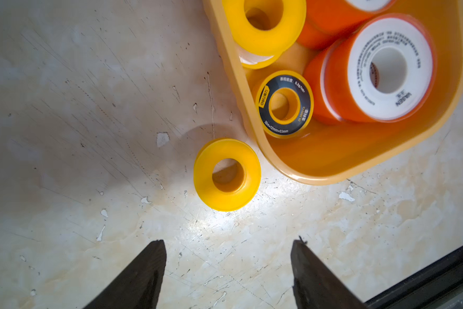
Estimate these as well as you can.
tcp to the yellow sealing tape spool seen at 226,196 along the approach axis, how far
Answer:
5.2 cm
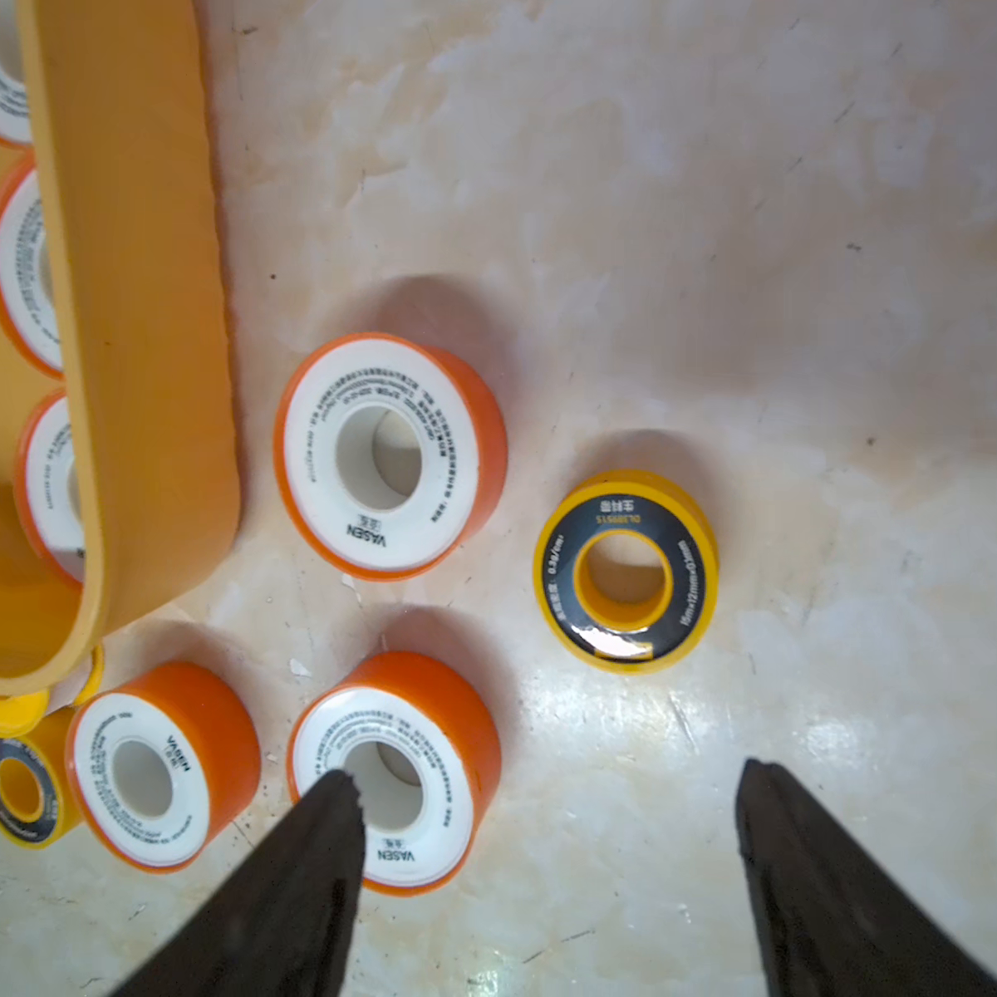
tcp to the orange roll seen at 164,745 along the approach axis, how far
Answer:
8.6 cm
